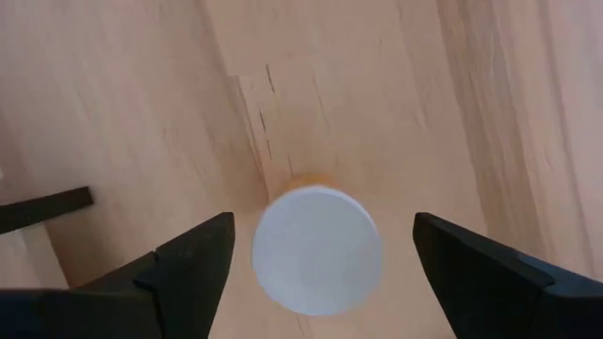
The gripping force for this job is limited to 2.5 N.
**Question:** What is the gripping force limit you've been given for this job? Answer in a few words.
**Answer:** 2.5 N

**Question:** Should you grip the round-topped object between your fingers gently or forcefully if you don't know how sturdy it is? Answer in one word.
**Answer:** Gently

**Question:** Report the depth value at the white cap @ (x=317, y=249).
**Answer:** 0.101 m

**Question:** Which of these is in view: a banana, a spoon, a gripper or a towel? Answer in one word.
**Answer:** Gripper

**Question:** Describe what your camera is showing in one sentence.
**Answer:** Two black gripper fingers sit on either side of an upright object with a round, whitish top, seen from above on a light wooden surface, with a dark strip at the left edge.

